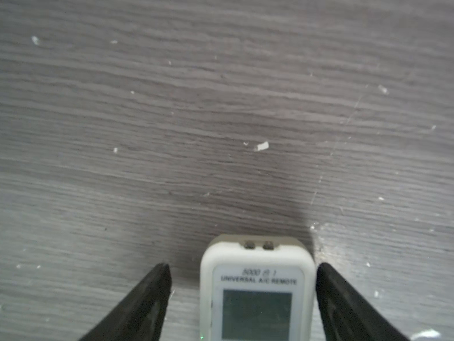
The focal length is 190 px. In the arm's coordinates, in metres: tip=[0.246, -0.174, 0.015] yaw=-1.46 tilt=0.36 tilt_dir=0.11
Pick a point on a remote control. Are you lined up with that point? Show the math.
Remote control: pixel (257, 299)
Spot straight below the gripper: (238, 277)
Error right in the picture: about 0.008 m
Error up in the picture: about 0.000 m
Picture right, in the arm's axes = (cos(yaw), sin(yaw)) = (cos(-1.46), sin(-1.46)) = (0.111, -0.994)
Picture up, in the arm's axes = (-sin(yaw), cos(yaw)) = (0.994, 0.111)
Move = error right * picture right + error up * picture up = 0.008 * (0.111, -0.994) + 0.000 * (0.994, 0.111) = (0.001, -0.008) m
Target = tip + move = (0.246, -0.174) + (0.001, -0.008) = (0.247, -0.182) m
Distance to move = sqrt(0.001^2 + (-0.008)^2) = 0.008 m
Lined up (within 0.02 m)? 0.008 < 0.02, so yes
